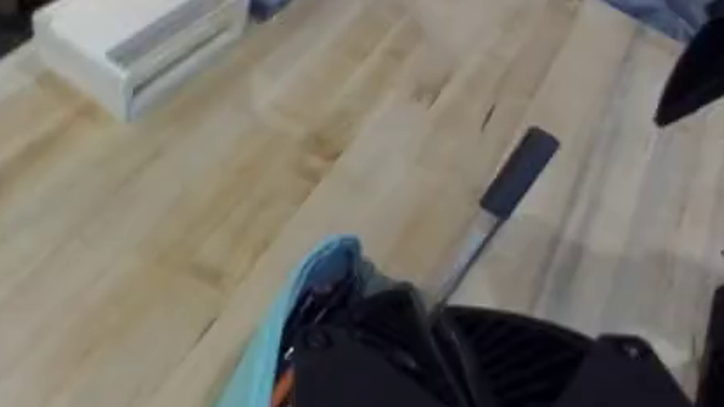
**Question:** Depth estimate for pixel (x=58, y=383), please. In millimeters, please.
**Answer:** Pixel (x=58, y=383) is at a depth of 422 mm.

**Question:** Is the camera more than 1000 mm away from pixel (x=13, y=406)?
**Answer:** no

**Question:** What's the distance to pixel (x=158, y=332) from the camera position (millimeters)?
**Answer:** The distance between the lens and pixel (x=158, y=332) is 466 mm.

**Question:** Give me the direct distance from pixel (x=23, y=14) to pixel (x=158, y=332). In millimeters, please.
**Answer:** The direct distance between pixel (x=23, y=14) and pixel (x=158, y=332) works out to 1428 mm.

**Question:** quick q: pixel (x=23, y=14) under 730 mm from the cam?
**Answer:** no

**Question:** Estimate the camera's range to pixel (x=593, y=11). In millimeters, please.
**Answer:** The photo places pixel (x=593, y=11) at a depth of 907 mm.

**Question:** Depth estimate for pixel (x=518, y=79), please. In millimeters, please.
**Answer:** From the viewpoint of this photo, pixel (x=518, y=79) is 777 mm away.

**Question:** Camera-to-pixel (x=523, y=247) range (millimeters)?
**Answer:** In camera coordinates, pixel (x=523, y=247) has a depth of 627 mm.

